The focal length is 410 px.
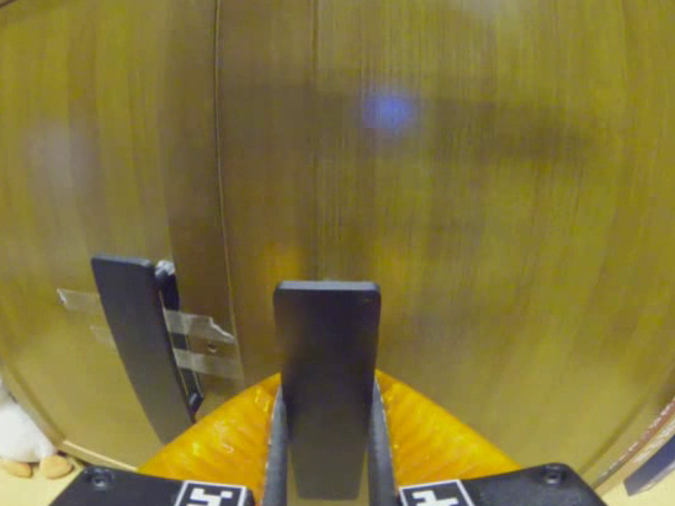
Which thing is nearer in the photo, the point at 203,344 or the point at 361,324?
the point at 361,324

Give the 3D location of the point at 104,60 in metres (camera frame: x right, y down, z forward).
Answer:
(-0.106, -0.097, 0.135)

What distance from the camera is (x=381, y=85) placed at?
140mm

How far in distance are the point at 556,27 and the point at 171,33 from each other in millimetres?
162

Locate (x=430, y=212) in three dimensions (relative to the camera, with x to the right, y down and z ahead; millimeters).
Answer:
(39, -19, 159)

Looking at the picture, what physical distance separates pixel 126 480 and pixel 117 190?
5.76 inches

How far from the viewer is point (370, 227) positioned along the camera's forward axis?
0.537 ft

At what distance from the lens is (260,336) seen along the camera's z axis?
0.187 m

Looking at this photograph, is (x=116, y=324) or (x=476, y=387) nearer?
(x=116, y=324)

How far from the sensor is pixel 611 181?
148 millimetres

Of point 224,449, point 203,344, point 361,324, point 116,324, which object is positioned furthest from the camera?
point 203,344

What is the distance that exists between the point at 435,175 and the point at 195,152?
0.099 metres

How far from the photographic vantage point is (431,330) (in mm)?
185

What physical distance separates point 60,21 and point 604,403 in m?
0.418

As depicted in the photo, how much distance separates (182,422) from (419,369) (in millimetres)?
129

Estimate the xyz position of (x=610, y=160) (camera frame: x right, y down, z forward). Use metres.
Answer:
(0.126, -0.045, 0.144)

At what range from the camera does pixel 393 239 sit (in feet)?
0.542

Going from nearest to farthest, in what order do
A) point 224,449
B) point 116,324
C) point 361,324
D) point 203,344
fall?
point 224,449 < point 361,324 < point 116,324 < point 203,344

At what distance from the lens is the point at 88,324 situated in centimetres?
20.5

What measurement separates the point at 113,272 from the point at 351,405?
0.350 feet

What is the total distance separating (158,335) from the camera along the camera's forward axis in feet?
0.500

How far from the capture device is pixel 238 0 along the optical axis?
0.404ft
